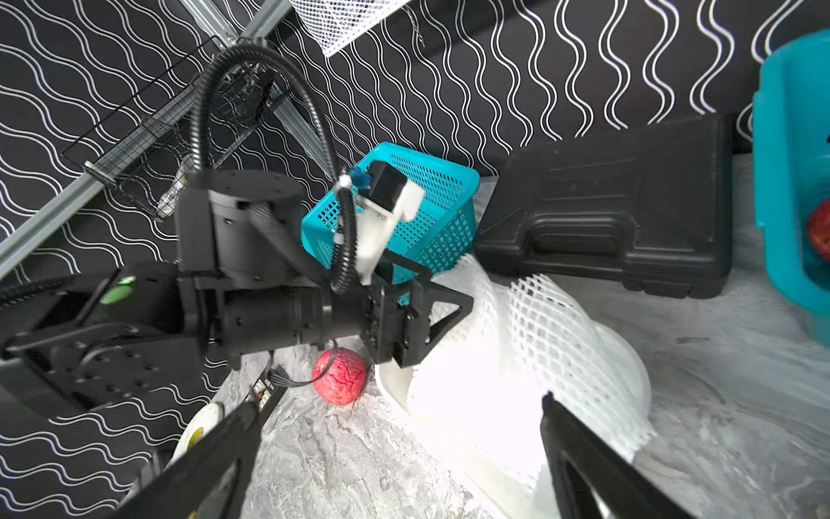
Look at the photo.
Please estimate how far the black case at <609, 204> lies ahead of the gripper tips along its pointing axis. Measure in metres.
Roughly 0.232 m ahead of the tips.
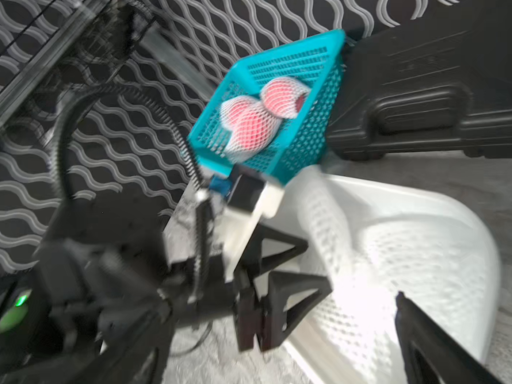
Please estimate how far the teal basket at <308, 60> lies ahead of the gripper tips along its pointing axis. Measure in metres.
Roughly 0.424 m ahead of the tips.
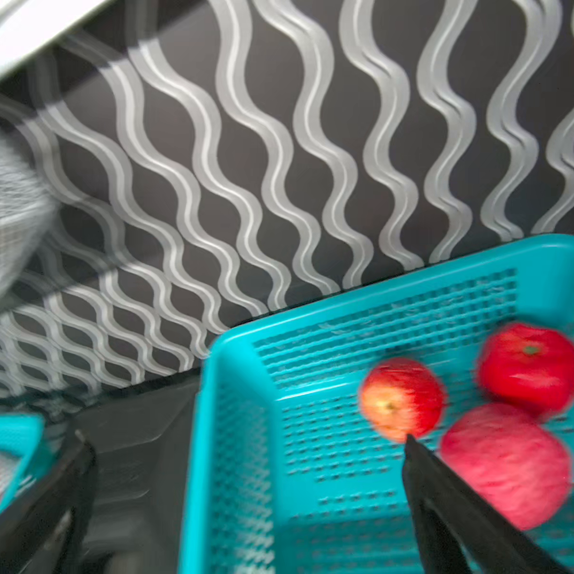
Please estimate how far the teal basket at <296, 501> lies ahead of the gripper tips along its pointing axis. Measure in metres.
Roughly 0.130 m ahead of the tips.
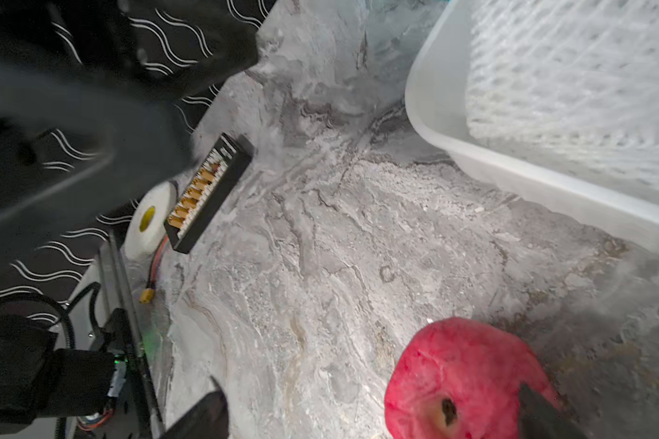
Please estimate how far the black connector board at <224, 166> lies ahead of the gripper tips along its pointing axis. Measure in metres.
Roughly 0.318 m ahead of the tips.
